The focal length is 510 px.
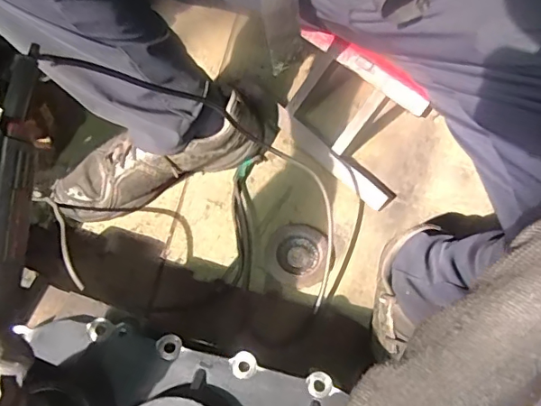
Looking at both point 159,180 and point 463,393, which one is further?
point 159,180

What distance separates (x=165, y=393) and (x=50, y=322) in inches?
5.48

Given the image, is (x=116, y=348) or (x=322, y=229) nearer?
(x=116, y=348)

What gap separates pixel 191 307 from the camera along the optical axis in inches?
25.24

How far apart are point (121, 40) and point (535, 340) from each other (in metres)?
0.51

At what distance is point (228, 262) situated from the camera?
670 millimetres

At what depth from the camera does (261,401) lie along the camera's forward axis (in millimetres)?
450

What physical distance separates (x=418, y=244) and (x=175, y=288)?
1.025 feet

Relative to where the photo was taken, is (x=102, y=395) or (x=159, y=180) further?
(x=159, y=180)

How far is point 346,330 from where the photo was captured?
2.055ft

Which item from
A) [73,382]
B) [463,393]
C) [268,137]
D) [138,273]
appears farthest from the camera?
[268,137]

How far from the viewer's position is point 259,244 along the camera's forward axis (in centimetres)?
68.1

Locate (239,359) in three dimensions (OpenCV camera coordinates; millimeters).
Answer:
(-29, 143, 462)

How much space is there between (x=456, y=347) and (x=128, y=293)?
604 mm

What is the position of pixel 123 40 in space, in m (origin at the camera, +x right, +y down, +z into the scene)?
(-0.153, -0.168, 0.521)

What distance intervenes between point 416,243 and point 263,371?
8.59 inches

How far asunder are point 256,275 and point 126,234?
18.9 cm

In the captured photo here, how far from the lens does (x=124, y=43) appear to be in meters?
0.53

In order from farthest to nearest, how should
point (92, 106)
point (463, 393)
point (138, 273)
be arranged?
point (138, 273) > point (92, 106) > point (463, 393)

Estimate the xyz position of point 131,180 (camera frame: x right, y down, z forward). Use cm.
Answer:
(-18.4, -2.9, 66.7)

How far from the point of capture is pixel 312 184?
72.1 centimetres

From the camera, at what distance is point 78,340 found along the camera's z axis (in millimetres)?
472

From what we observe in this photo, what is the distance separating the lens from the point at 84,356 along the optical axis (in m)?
0.46
